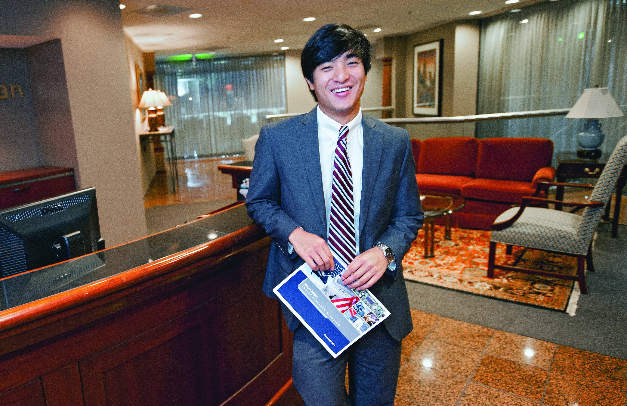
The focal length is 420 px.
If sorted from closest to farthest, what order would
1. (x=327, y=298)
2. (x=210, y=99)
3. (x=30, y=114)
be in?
(x=327, y=298) < (x=30, y=114) < (x=210, y=99)

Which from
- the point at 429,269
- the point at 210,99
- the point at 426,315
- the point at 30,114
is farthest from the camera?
the point at 210,99

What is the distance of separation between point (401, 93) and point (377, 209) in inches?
360

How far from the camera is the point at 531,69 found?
284 inches

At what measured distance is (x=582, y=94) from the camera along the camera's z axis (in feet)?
15.4

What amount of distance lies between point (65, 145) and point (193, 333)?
3908mm

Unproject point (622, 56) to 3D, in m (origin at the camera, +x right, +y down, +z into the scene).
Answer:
(4.38, -2.07, 5.91)

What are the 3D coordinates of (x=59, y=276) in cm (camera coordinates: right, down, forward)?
(-74, 21, 122)

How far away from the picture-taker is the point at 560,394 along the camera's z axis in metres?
2.11

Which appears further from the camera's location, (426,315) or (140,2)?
(140,2)

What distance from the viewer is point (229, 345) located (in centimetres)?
165

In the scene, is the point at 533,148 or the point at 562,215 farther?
the point at 533,148

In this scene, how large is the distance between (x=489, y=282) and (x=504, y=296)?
27 centimetres

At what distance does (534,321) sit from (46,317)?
9.41ft

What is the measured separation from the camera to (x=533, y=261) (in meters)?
3.84

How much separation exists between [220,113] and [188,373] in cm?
1238

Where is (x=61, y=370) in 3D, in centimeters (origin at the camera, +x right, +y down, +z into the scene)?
(-67, 45, 112)

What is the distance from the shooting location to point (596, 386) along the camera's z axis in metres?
2.15

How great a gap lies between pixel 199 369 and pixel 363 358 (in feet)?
2.05

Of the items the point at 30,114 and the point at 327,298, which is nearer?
the point at 327,298

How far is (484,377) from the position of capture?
228 centimetres

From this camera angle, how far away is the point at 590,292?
3217mm

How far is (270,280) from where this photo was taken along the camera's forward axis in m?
1.37
